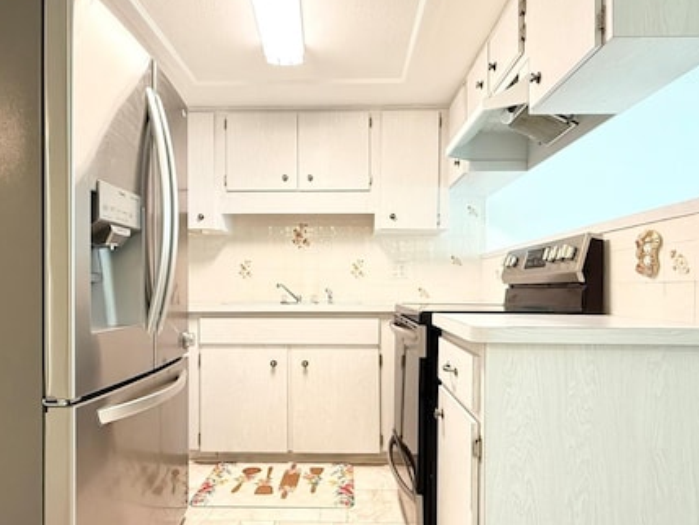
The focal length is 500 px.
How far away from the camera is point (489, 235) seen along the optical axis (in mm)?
3285

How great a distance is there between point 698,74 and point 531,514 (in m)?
2.33

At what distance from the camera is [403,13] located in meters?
1.99

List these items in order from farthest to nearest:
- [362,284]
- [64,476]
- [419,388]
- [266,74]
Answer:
[362,284] → [266,74] → [419,388] → [64,476]

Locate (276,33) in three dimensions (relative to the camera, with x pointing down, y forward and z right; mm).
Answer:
(-924, 2016, -300)

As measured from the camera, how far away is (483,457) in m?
1.11

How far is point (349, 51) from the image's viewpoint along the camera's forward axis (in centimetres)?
229

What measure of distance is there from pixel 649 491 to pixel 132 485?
4.24ft

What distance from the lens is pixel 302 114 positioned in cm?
302

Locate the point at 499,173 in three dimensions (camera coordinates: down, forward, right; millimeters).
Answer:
(-443, 2555, 745)

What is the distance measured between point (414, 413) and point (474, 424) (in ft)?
2.19

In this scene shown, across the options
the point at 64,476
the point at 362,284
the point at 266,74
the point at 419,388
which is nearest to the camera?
the point at 64,476

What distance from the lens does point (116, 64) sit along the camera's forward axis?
1.28m

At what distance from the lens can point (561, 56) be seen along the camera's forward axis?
1.40 metres

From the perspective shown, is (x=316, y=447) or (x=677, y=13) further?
(x=316, y=447)

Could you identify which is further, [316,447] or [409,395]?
[316,447]

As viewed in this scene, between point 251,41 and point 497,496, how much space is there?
1989 mm

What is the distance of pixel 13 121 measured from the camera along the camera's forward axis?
1091 millimetres

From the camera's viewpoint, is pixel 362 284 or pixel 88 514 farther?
pixel 362 284

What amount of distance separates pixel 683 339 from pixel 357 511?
159 centimetres

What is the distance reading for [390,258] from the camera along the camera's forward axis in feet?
10.9

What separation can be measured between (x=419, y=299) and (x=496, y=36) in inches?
66.5

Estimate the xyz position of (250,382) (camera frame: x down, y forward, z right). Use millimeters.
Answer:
(668, 2733, -557)
